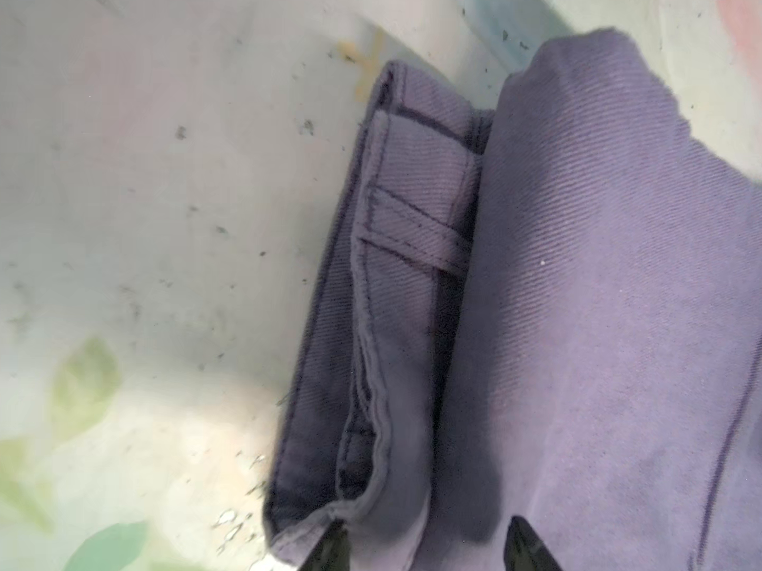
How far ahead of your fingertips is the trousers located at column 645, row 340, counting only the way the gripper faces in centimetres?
5.8cm
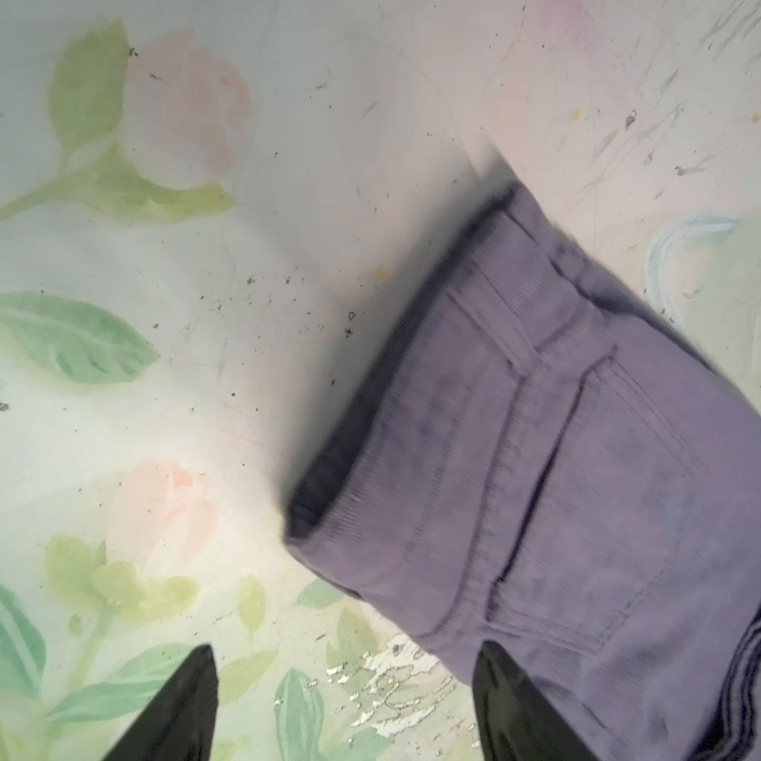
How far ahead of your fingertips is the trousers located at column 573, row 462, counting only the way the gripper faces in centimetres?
11.1cm
